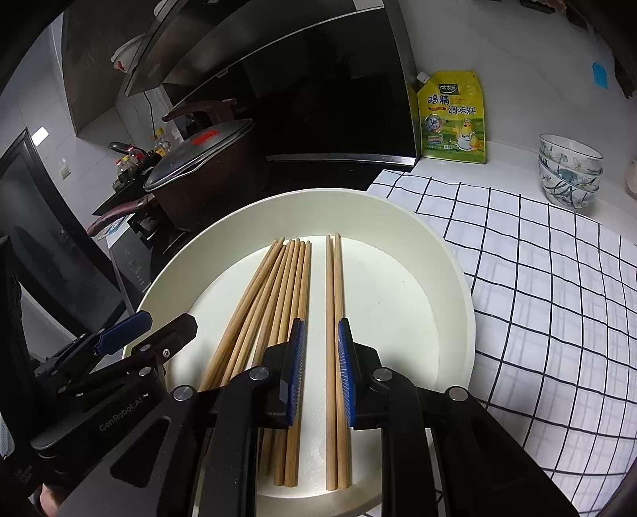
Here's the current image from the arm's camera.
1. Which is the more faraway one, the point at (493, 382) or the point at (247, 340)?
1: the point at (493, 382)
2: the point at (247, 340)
2
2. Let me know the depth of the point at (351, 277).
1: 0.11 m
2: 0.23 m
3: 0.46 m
2
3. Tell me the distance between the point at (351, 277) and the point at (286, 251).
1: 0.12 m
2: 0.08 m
2
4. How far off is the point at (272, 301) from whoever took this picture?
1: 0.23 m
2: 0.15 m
1
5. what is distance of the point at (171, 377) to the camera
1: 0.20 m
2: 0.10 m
1
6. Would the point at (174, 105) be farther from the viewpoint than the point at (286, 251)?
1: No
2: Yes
2
